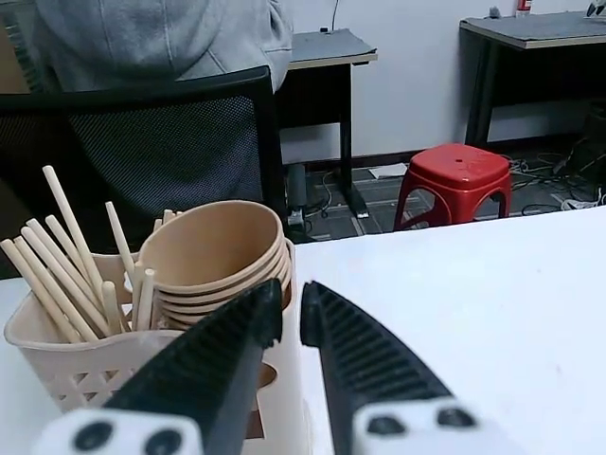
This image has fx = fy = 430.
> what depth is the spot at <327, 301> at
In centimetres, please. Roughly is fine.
approx. 13 centimetres
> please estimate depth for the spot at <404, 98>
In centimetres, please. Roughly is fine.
approx. 208 centimetres
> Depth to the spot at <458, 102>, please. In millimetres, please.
approx. 2115 millimetres
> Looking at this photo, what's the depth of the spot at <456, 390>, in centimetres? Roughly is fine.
approx. 34 centimetres
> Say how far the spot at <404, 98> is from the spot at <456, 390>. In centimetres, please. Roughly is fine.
approx. 192 centimetres
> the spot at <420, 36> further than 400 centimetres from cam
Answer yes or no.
no
